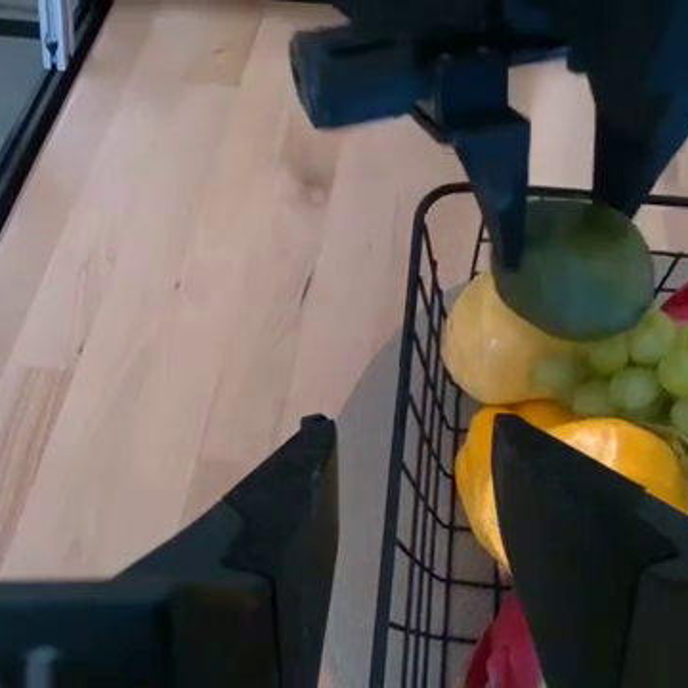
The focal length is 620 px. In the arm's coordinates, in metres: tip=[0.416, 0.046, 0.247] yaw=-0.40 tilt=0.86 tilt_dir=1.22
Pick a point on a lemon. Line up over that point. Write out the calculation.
Lemon: at (488, 341)
Spot straight below the gripper: (400, 595)
Gap right in the image ≈ 0.045 m
Gap up in the image ≈ 0.108 m
Image right, in the arm's axes = (cos(yaw), sin(yaw)) = (cos(-0.40), sin(-0.40)) = (0.921, -0.389)
Image up, in the arm's axes = (-sin(yaw), cos(yaw)) = (0.389, 0.921)
Move = gap right × image right + gap up × image up = 0.045 × (0.921, -0.389) + 0.108 × (0.389, 0.921) = (0.083, 0.082) m
Target = tip + move = (0.416, 0.046) + (0.083, 0.082) = (0.499, 0.128) m
Length of the move = √(0.083² + 0.082²) = 0.117 m
Lined up before the move (within 0.02 m)? 0.117 ≥ 0.02, so no
